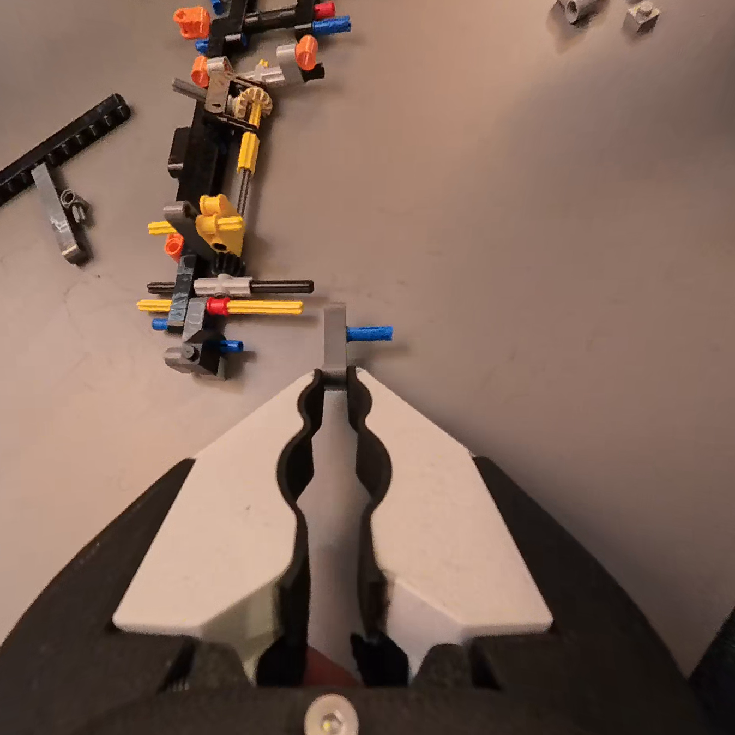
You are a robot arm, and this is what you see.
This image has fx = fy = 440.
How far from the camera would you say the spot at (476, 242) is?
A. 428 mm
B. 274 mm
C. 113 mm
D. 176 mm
D
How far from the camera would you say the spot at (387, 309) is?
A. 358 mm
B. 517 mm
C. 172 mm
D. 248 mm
C
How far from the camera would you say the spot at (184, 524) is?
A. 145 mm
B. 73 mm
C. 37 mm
B
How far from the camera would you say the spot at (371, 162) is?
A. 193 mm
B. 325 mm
A
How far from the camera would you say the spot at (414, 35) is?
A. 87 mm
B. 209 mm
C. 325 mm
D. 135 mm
B
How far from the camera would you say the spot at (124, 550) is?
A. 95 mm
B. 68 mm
B
